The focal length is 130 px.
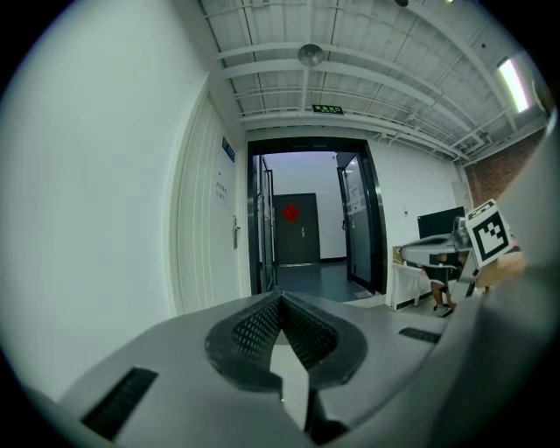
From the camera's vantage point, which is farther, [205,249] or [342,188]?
[342,188]

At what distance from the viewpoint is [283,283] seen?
8.372ft

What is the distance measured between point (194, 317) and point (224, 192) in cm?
118.7

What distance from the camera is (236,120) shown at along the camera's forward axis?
134.7 centimetres

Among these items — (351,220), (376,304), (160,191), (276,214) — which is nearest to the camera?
(160,191)

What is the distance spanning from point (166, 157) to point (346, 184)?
104.08 inches

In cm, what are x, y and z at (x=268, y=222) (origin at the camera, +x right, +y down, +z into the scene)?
(-17.9, -3.0, 215.8)

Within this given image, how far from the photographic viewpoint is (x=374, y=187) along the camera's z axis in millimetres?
1650

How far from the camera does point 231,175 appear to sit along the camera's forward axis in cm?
127.2

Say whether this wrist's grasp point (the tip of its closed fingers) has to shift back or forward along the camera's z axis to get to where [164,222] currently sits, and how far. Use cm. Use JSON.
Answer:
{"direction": "forward", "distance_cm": 33.0}

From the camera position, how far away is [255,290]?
61.34 inches

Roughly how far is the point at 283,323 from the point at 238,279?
1339 millimetres

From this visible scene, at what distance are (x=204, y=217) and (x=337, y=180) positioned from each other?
4.597 metres

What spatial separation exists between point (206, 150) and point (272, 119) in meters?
1.194

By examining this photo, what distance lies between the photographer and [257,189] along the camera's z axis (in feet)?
6.185

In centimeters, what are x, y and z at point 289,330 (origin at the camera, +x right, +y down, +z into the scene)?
(0.8, 8.2, 8.6)

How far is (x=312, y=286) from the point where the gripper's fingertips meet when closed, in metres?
2.439

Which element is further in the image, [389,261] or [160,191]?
[389,261]

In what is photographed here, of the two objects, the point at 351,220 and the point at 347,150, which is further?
the point at 351,220

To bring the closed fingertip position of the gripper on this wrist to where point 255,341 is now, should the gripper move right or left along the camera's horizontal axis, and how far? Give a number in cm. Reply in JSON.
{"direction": "left", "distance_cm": 2.3}

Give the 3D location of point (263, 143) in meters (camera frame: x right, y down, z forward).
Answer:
(-0.241, -1.275, 1.890)

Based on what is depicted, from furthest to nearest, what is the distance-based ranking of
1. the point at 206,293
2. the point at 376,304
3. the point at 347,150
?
the point at 347,150, the point at 376,304, the point at 206,293

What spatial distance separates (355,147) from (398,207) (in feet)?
3.838

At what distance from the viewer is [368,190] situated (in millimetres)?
1663

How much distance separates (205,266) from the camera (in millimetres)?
752

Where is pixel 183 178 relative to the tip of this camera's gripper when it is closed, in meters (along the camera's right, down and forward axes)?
(-0.499, -0.292, 0.461)

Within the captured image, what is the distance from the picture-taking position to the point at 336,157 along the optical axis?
13.990 ft
